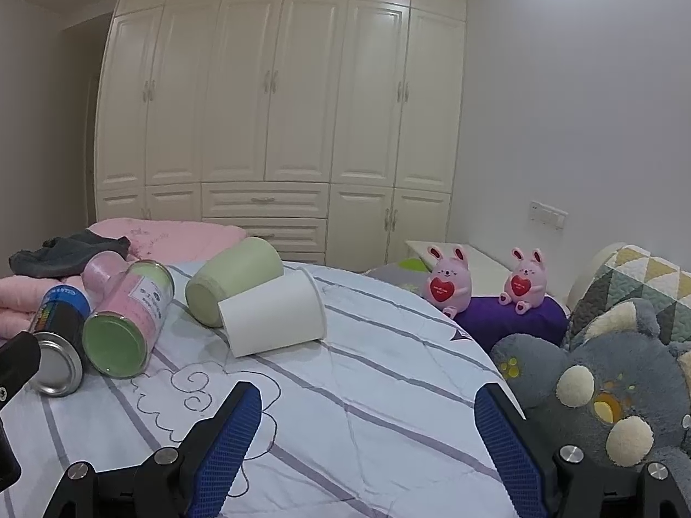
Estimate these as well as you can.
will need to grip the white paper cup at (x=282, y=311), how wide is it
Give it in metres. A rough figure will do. ~0.06 m
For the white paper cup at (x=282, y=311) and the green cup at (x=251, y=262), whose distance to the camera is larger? The green cup
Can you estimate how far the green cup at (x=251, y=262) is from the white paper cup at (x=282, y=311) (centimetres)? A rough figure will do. ~10 cm
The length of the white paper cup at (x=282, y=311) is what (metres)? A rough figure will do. ~0.09 m
